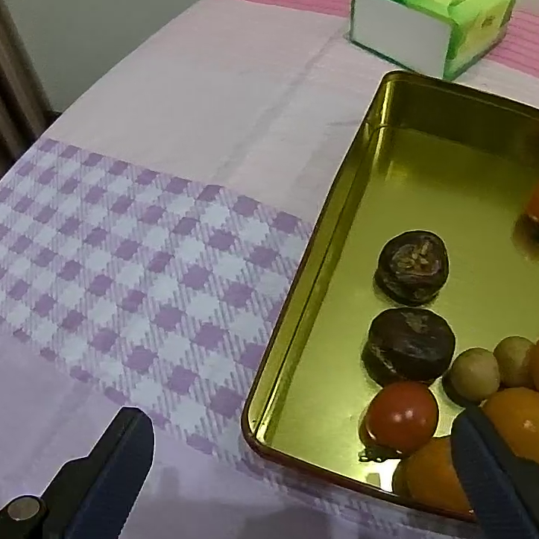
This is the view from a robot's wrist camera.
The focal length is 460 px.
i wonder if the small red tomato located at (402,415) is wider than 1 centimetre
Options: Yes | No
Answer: Yes
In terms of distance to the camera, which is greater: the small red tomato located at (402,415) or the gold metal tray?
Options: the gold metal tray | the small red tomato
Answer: the gold metal tray
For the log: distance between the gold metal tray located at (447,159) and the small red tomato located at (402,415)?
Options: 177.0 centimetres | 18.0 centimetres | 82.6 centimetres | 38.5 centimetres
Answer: 18.0 centimetres
